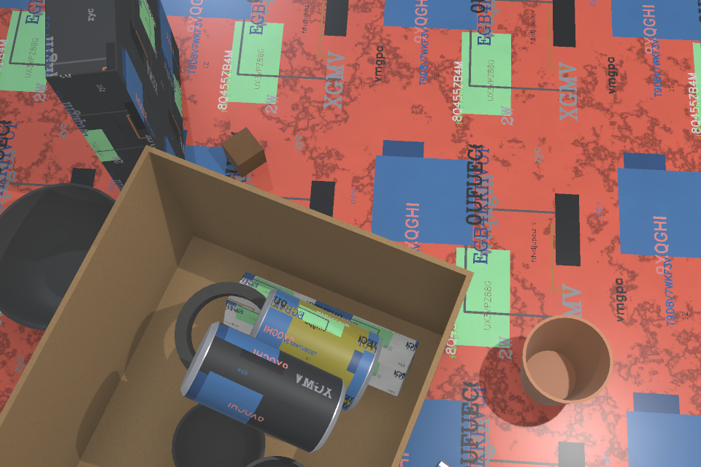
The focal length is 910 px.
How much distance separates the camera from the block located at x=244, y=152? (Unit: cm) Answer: 98.5 cm
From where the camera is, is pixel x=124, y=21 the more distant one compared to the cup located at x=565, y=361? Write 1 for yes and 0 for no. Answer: 0
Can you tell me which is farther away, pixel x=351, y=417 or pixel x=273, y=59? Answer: Pixel x=273, y=59
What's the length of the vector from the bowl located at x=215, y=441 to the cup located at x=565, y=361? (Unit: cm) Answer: 36.4 cm
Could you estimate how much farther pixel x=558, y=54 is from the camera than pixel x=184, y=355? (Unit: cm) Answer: 21.7 cm
